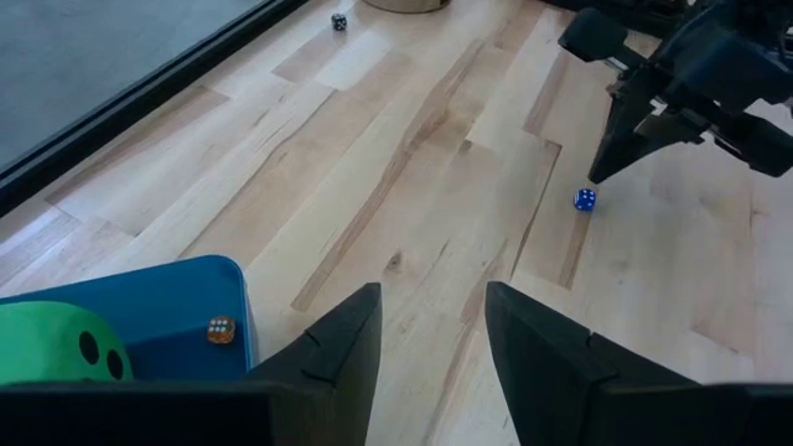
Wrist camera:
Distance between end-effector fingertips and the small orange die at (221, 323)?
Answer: 7.7 inches
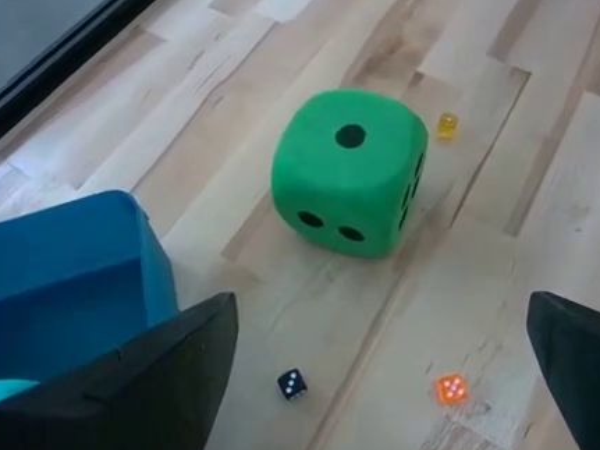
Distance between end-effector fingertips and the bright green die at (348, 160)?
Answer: 6.1 inches
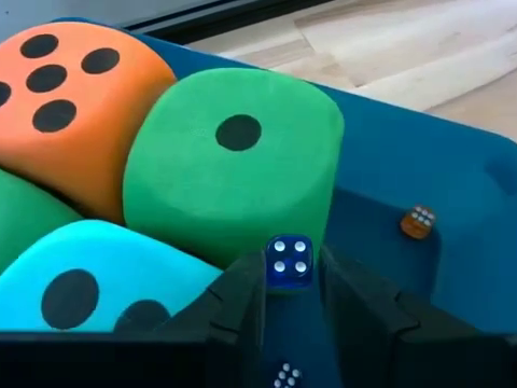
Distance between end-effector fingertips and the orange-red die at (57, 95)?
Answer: 4.6 inches
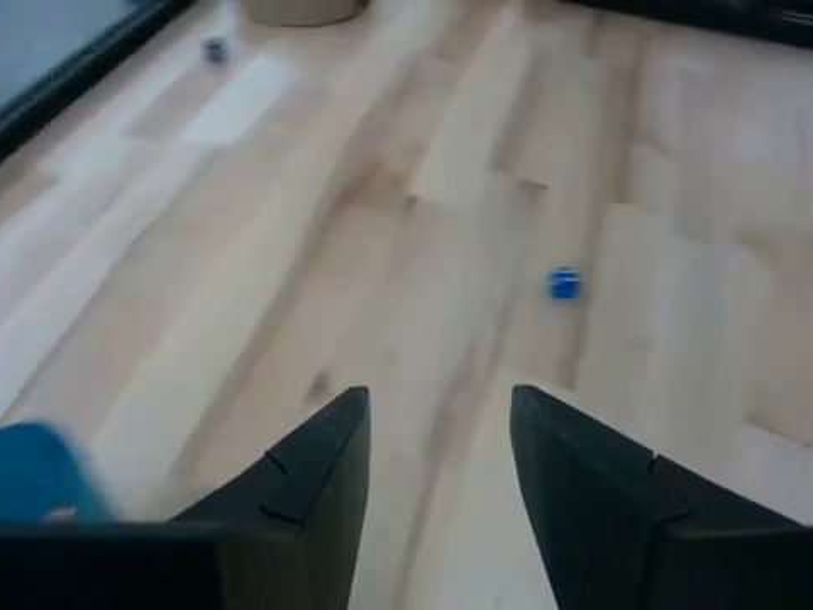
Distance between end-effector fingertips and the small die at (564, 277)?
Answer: 9.4 inches
